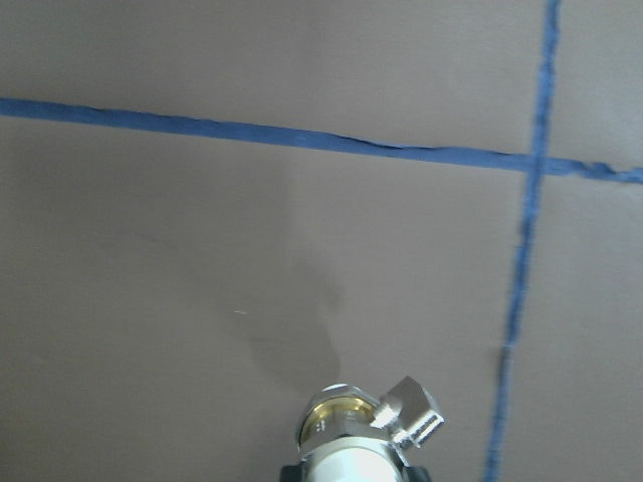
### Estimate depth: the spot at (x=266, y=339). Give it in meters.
0.262 meters.

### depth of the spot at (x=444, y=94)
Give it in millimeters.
265 millimeters.

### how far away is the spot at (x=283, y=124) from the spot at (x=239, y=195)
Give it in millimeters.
47 millimeters.

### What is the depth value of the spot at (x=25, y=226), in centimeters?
25.3 centimeters.

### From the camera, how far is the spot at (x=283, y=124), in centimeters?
26.0 centimeters.

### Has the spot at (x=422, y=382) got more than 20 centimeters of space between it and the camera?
Yep.

